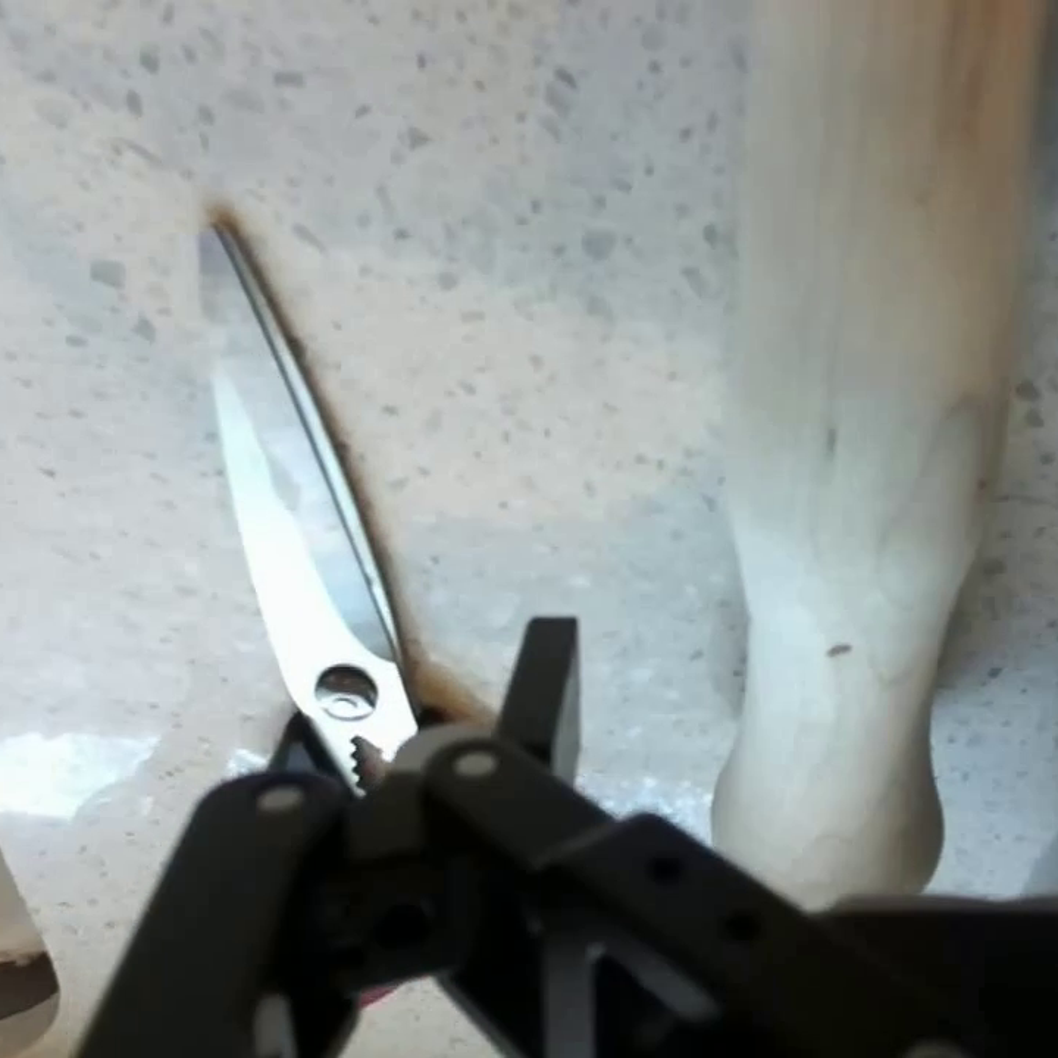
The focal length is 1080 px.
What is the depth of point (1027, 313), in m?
0.162
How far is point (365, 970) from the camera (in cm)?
11.4
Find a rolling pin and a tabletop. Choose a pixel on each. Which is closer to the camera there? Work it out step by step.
Rolling pin: at (891, 324), depth ≈ 12.2 cm
Tabletop: at (538, 353), depth ≈ 16.7 cm
Compare the depths: 12.2 < 16.7
Closer to the camera: rolling pin
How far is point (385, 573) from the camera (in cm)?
19.6
